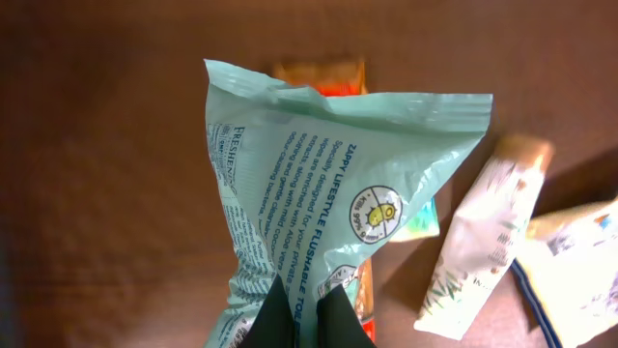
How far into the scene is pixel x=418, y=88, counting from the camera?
~13 in.

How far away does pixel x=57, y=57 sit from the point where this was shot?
~13 in.

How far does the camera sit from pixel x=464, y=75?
~13 in.

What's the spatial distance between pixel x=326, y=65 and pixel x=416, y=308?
~11 in.

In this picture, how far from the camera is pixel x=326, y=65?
~13 in.

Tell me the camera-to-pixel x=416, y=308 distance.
~13 in.

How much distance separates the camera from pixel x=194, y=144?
~13 in.

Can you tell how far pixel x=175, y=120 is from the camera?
~13 in.

